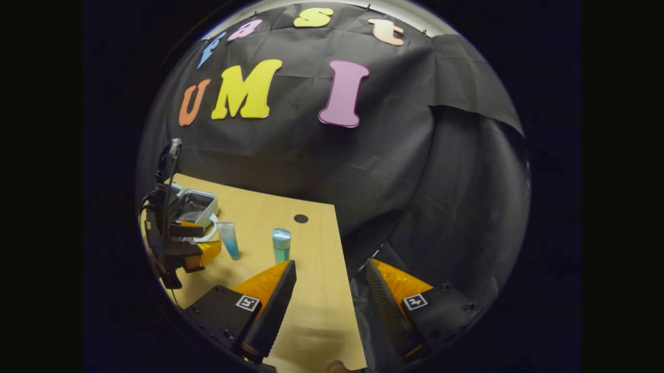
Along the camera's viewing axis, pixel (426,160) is 71 centimeters out.
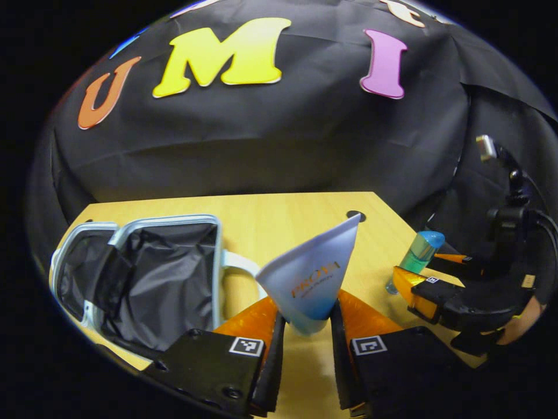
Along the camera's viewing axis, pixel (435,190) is 50 centimeters out.
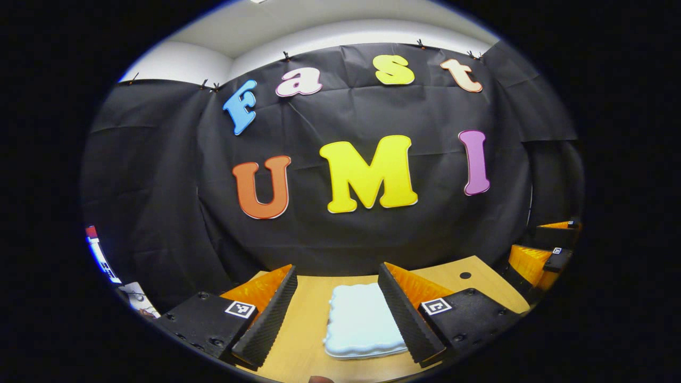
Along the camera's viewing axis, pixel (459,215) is 53 centimeters out.
